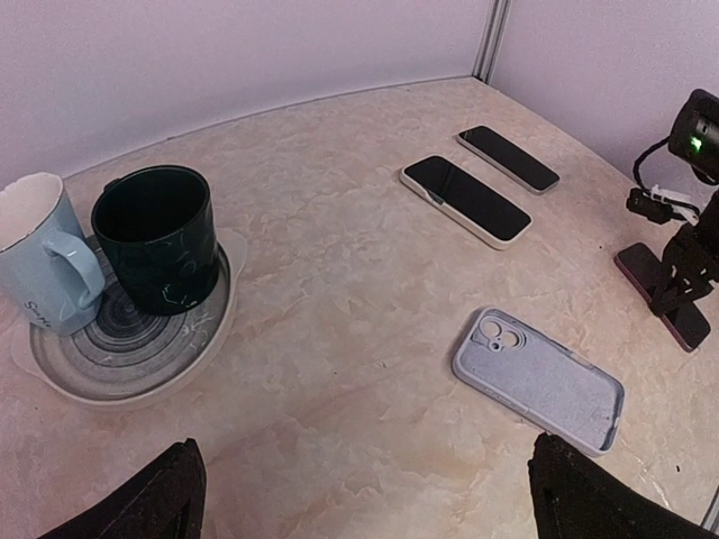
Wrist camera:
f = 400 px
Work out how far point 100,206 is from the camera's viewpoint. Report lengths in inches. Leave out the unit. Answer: 9.5
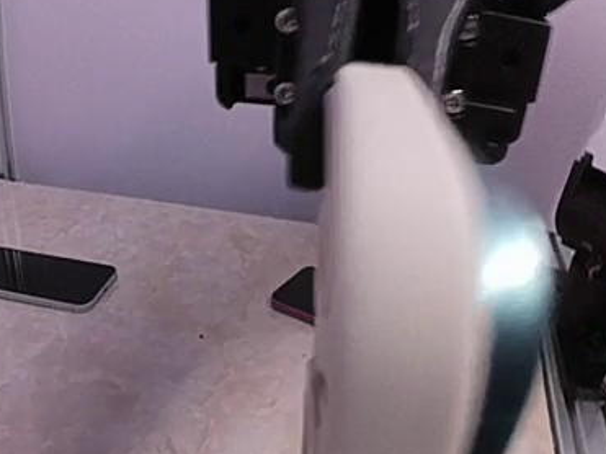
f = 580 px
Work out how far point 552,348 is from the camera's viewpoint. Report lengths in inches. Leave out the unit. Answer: 17.7
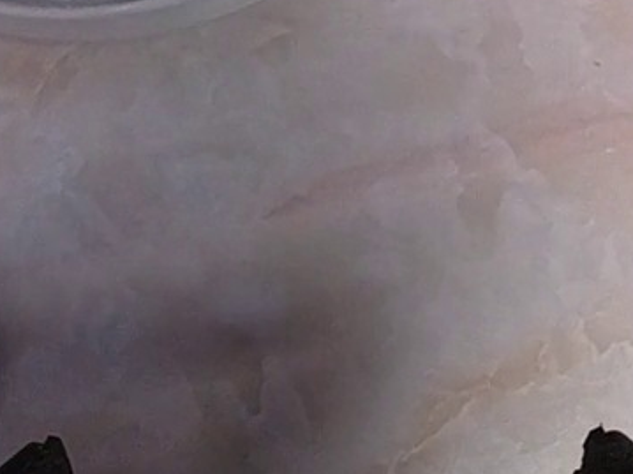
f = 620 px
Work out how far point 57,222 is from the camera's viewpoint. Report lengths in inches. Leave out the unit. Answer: 6.0
